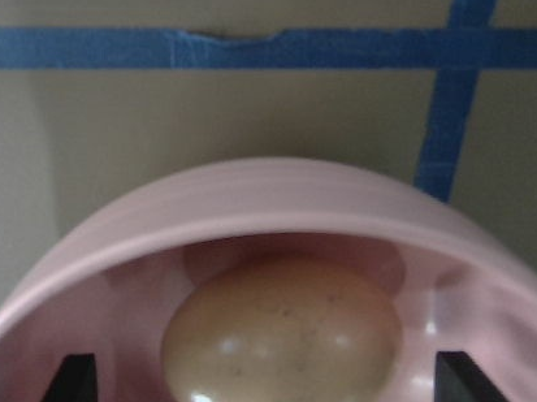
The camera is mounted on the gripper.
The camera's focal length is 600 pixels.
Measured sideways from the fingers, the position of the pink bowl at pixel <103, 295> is 4.1 cm left.
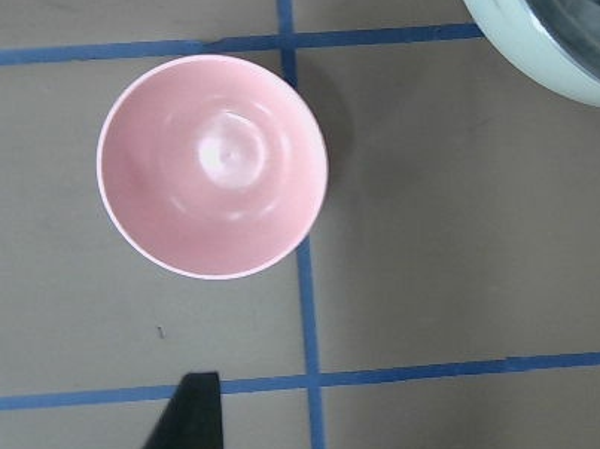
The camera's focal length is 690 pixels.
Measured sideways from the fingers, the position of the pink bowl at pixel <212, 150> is 11.7 cm left.
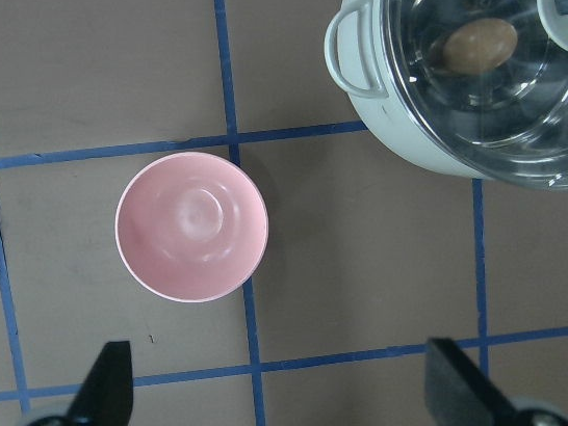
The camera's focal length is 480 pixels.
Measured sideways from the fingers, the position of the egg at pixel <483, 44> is 18.8 cm right.
